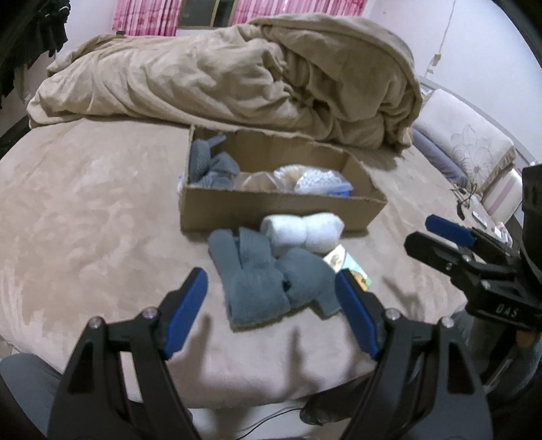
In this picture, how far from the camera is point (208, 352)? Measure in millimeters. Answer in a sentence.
That's 144 mm.
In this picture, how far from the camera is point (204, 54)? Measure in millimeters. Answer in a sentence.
That's 322 mm.
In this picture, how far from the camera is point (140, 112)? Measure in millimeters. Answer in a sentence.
That's 348 mm.
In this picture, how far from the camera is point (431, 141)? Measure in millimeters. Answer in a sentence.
That's 942 mm.
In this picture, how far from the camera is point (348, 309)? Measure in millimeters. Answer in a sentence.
That's 91 mm.
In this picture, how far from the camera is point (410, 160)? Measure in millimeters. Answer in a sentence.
That's 705 mm.
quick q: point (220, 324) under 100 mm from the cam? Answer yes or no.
no
